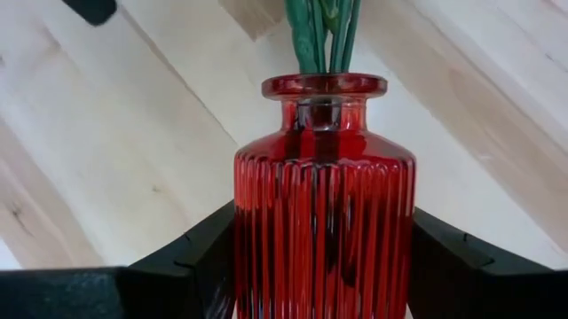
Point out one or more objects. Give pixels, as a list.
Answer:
- red ribbed glass vase [324, 204]

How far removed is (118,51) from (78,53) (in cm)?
2.5

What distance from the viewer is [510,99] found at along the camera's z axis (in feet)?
0.477

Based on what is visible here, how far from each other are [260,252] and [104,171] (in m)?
0.128

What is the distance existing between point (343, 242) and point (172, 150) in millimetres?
119

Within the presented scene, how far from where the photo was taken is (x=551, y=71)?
0.477 feet

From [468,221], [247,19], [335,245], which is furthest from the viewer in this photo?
[247,19]

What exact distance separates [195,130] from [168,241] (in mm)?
61

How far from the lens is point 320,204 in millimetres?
67

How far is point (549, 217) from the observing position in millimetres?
138

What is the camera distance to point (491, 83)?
5.78 inches

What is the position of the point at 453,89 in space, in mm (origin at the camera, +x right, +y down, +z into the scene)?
(86, -37, 148)

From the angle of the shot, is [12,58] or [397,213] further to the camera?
[12,58]

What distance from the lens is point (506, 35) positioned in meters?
0.149

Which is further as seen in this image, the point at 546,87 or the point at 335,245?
the point at 546,87

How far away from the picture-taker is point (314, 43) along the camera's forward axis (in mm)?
86

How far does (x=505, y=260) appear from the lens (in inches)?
2.39

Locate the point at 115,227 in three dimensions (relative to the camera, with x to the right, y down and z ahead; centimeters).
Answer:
(-9.3, 3.6, 15.3)
